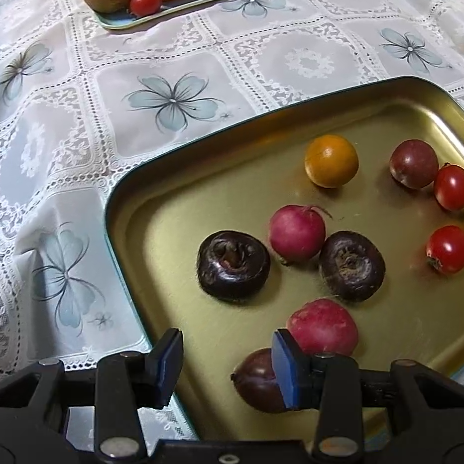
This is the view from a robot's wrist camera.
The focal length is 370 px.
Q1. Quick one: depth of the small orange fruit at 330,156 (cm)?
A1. 23.7

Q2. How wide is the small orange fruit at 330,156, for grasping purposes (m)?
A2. 0.037

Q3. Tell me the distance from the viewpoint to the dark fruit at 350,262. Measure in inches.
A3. 8.6

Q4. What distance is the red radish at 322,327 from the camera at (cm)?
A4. 19.4

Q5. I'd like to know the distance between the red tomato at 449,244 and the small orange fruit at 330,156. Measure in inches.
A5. 4.0

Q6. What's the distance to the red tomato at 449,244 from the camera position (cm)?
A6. 22.4

